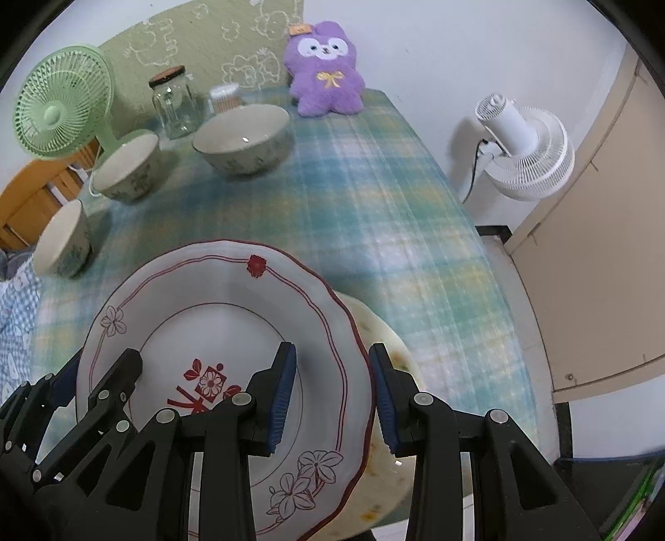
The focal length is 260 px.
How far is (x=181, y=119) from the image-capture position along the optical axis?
339 millimetres

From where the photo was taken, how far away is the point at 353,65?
34.1cm

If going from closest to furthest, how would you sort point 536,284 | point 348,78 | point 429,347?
point 429,347, point 348,78, point 536,284

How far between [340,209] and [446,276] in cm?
14.1

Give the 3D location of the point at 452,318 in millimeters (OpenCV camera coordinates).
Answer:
(122, 33, 234)

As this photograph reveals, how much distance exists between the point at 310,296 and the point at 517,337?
247 millimetres

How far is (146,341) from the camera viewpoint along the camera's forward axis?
13.0 cm

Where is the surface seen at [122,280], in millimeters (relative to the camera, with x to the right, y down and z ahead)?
(-259, -7, 243)

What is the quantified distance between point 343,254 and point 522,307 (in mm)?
1235

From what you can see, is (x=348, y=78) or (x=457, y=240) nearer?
(x=457, y=240)

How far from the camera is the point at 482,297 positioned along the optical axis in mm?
245

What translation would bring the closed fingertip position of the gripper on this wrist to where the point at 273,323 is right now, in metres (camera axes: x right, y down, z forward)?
(-0.031, -0.017, 0.001)

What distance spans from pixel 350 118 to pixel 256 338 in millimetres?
422

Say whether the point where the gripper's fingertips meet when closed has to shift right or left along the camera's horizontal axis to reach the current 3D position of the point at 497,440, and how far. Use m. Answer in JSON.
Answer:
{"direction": "right", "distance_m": 0.047}

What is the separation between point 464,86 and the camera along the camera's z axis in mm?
451

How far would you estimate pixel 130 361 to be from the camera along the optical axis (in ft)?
0.367

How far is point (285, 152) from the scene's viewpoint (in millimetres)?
338

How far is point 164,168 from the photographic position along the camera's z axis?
0.332 metres

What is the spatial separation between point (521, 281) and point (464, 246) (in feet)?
3.879

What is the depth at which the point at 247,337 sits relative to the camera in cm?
13.2

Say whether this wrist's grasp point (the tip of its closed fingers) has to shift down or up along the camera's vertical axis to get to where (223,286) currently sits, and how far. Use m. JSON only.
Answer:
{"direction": "up", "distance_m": 0.036}

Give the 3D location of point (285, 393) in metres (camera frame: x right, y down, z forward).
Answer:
(-0.017, 0.041, 0.091)

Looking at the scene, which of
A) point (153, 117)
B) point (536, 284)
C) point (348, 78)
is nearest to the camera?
point (348, 78)

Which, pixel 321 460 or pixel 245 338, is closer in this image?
pixel 321 460

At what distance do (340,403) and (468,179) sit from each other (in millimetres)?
698

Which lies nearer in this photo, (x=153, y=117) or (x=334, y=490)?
(x=334, y=490)

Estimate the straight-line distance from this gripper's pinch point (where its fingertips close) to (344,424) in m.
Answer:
0.040
